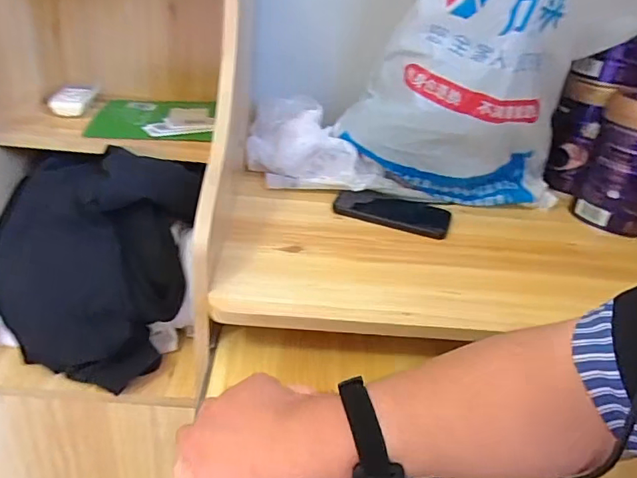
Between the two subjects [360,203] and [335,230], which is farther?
[360,203]

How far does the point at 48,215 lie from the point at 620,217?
783mm

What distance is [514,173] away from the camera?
802 mm

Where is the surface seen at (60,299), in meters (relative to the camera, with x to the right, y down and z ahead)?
(-0.293, 0.069, 0.557)

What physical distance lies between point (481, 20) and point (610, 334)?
447 millimetres

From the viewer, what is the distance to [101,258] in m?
0.574

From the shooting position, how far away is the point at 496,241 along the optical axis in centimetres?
70.1

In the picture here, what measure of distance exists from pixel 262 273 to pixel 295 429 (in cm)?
23.6

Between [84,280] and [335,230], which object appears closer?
[84,280]

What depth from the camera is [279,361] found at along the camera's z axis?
1.911ft

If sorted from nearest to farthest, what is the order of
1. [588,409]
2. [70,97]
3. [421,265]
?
[588,409]
[421,265]
[70,97]

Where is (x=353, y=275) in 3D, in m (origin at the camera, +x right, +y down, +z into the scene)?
(0.041, 0.044, 0.587)

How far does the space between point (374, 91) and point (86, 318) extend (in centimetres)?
52.9

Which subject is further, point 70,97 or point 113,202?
point 70,97

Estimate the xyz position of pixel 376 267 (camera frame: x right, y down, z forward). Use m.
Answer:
(0.071, 0.035, 0.612)

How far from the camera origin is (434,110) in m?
0.679

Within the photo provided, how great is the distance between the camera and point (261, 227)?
673mm

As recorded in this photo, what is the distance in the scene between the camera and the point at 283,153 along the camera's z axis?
2.545 ft

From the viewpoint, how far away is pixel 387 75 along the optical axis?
0.757m

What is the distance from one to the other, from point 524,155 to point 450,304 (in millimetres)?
358

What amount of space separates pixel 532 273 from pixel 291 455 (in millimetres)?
423

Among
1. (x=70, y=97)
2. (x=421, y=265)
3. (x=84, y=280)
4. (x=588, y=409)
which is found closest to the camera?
(x=588, y=409)

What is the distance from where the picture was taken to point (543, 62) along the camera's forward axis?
0.690 metres
